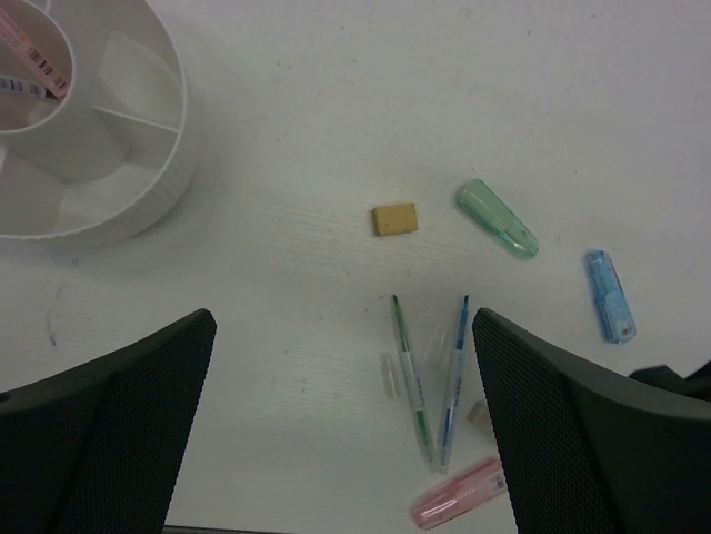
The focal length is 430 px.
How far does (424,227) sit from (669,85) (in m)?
0.29

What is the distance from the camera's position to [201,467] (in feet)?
1.02

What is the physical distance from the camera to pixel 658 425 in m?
0.07

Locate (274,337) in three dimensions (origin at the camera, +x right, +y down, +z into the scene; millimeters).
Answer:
(-66, 50, 325)

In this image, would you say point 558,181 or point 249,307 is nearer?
point 249,307

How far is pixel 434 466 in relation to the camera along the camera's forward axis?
1.147 ft

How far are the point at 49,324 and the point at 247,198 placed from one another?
6.24 inches

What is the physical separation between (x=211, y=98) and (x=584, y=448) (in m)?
0.33

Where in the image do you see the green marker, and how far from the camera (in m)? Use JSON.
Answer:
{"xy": [497, 217], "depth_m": 0.357}

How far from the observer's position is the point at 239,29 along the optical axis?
0.33 m

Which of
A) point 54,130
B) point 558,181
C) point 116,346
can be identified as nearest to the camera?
point 54,130

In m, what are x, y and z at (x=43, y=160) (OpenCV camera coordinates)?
(-0.165, -0.057, 0.222)

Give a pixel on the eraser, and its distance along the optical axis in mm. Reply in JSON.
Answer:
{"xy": [393, 219], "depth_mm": 336}

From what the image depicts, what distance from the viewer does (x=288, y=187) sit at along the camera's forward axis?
33.0cm

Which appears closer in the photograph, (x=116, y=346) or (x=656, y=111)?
(x=116, y=346)

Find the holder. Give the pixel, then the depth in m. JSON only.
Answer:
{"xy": [144, 211], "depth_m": 0.241}

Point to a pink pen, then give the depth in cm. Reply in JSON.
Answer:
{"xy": [28, 56], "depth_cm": 20.0}

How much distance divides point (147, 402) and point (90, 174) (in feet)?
0.71

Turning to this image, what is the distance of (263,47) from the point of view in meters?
0.33

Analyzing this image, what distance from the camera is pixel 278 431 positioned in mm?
323

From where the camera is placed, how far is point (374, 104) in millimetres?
348
